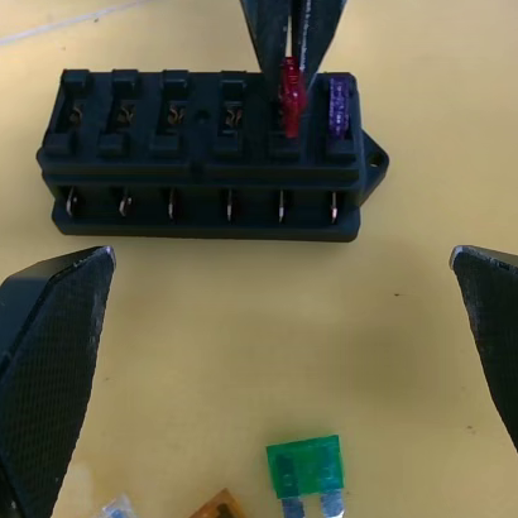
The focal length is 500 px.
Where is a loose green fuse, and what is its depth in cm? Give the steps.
Pixel: (305, 469)
Edge pixels: (272, 488), (344, 476)
Size in the image = √((344 - 272)² + (488 - 476)²) = 73 px
Actual size ≈ 1.6 cm
Depth = focal length · actual size / size in the image = 500 · 1.6 / 73 = 11.0 cm
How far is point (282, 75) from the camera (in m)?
0.123
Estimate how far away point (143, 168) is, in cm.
13.1
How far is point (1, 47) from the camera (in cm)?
18.4
